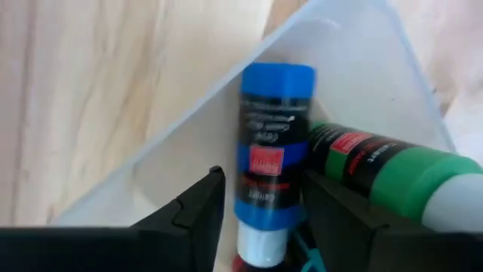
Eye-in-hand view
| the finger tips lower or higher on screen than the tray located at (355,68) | lower |
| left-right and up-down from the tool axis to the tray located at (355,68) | right: 0.037 meters, up: 0.047 meters |
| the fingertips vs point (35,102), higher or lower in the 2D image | lower |
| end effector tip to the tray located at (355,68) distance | 0.061 meters |
